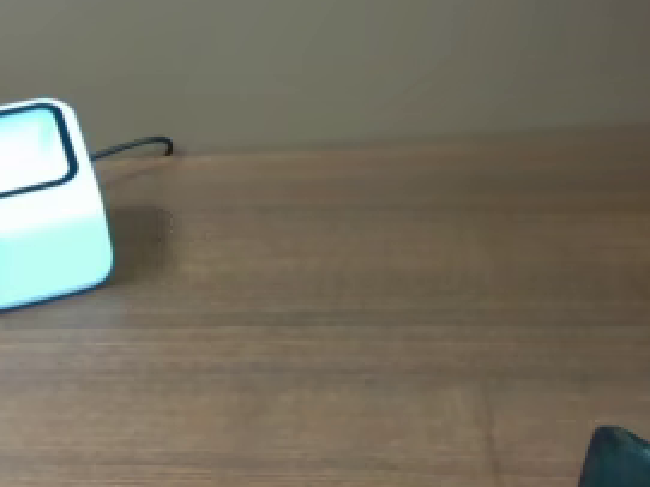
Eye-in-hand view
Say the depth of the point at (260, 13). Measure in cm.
approx. 57.5 cm
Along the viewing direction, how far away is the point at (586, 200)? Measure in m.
approx. 0.537 m
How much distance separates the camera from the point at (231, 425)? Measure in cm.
approx. 36.5 cm
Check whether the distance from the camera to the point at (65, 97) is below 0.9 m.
yes
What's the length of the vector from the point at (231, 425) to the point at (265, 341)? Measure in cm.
approx. 6.4 cm
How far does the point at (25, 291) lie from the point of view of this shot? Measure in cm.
approx. 44.6 cm
